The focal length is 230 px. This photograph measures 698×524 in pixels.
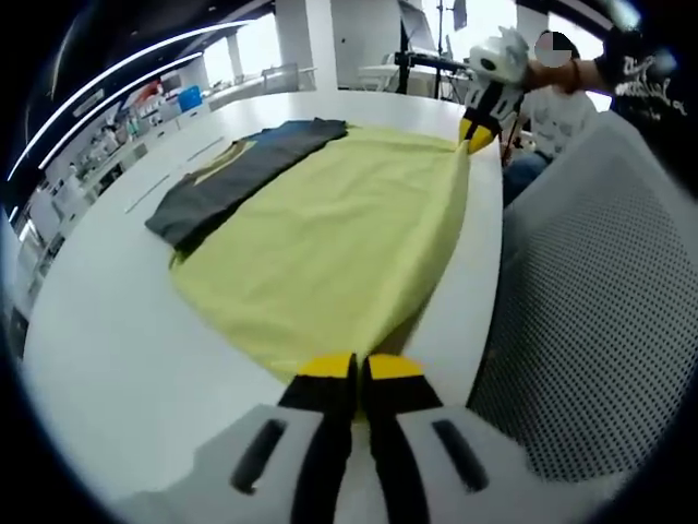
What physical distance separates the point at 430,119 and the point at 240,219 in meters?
0.40

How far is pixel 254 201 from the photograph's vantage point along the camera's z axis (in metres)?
0.23

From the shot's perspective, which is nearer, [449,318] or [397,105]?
[449,318]

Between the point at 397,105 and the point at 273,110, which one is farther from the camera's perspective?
the point at 273,110

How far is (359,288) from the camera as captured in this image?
0.519 ft

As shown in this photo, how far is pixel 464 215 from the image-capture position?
0.661ft

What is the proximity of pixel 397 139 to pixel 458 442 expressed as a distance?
35.4 centimetres

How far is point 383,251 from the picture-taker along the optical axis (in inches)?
7.01

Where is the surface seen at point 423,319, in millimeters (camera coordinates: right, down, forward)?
(43, 38, 142)

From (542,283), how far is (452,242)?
83 millimetres

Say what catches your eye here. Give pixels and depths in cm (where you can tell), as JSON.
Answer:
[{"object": "white table", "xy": [99, 329]}, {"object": "yellow garment", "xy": [327, 240], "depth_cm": 18.8}, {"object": "dark garment", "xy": [228, 175], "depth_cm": 27.9}]

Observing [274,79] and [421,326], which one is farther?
[274,79]

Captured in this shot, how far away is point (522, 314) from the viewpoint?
136mm

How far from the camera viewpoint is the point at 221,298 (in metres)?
0.16

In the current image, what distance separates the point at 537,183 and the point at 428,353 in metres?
0.20

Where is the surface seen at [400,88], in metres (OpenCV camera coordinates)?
(0.175, -0.689, 0.742)

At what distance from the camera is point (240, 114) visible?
598 millimetres

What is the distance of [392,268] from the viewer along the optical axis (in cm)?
16.6
